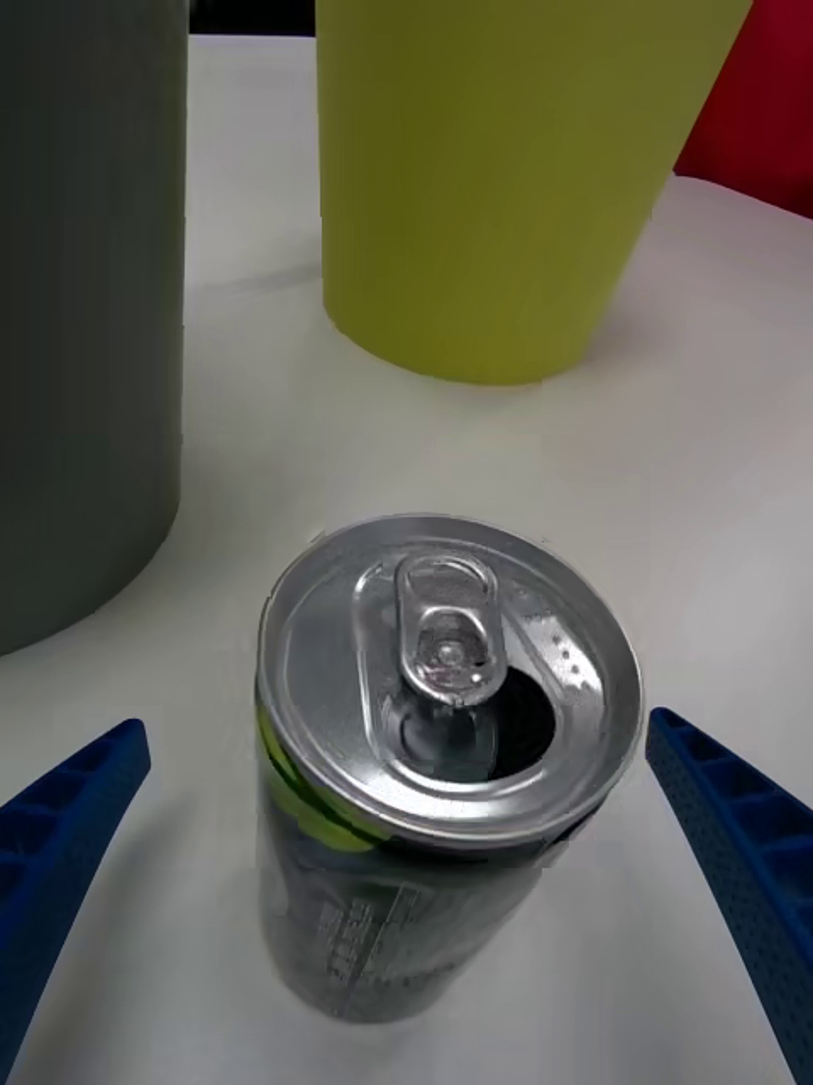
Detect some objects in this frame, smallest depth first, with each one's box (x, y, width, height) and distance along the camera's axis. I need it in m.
1. silver soda can: [257, 515, 387, 507]; 0.085 m
2. dark gray cylindrical container: [0, 0, 188, 653]; 0.124 m
3. yellow-green cup: [317, 0, 432, 385]; 0.260 m
4. red object: [676, 0, 137, 217]; 0.685 m

